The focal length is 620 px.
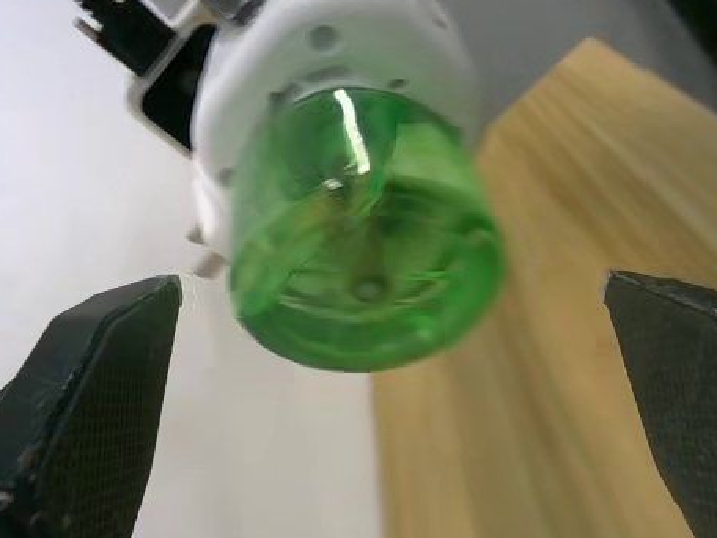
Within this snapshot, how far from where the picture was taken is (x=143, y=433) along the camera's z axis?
8.3 centimetres

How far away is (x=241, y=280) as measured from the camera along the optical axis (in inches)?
4.38

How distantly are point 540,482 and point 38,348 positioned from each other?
1.110 ft

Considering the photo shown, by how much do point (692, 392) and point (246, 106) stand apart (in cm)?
9.5

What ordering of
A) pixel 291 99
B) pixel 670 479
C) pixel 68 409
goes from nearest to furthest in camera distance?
pixel 68 409
pixel 670 479
pixel 291 99

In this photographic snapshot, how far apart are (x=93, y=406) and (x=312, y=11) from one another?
8.2 cm

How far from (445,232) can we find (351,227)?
17 mm

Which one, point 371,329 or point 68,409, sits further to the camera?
point 371,329

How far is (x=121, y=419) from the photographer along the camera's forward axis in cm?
7.5

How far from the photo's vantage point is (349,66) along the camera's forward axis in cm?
12.0

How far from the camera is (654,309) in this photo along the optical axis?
0.296ft

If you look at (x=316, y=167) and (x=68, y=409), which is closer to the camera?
(x=68, y=409)

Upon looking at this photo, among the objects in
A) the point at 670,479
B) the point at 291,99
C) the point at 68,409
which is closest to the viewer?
the point at 68,409

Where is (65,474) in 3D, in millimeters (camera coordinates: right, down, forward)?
(-30, 21, 62)

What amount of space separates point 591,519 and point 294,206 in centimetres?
28.7

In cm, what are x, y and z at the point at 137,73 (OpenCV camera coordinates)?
(-7.5, -6.6, 20.3)

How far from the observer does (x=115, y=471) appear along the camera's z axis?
0.239ft

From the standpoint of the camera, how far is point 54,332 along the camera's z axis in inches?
2.93

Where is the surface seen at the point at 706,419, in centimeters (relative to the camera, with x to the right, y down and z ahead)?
(4.3, 1.9, 7.8)

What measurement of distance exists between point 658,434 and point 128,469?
7.3cm

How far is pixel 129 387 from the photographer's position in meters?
0.078

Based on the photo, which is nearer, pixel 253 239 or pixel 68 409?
pixel 68 409

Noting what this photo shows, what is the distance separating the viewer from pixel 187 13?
199 mm
